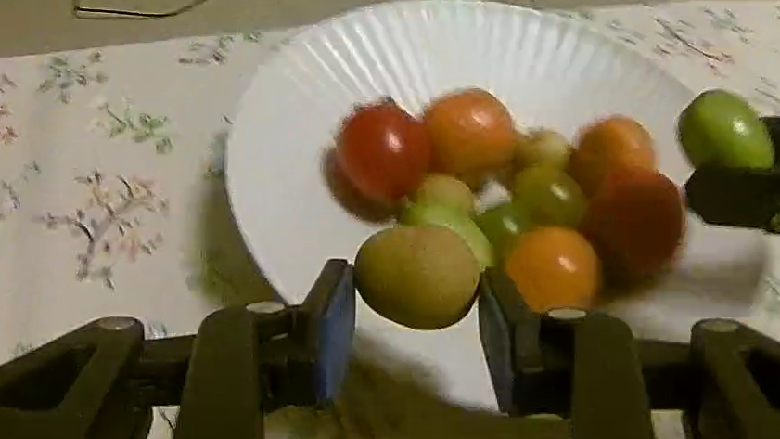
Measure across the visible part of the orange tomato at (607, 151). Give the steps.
True size ≈ 3.5 cm
Endpoints: (569, 169), (648, 134)
Size in the image = √((648 - 569)² + (169 - 134)²) = 86 px
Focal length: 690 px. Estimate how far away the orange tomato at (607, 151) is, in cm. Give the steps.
Distance from the camera = focal length · true size / size in the image = 690 · 3.5 / 86 = 28.1 cm
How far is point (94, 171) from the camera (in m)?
0.273
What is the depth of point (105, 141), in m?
0.286
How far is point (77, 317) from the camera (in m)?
0.221
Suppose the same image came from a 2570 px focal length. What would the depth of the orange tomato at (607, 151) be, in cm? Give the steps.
Distance from the camera = focal length · true size / size in the image = 2570 · 3.5 / 86 = 104.6 cm
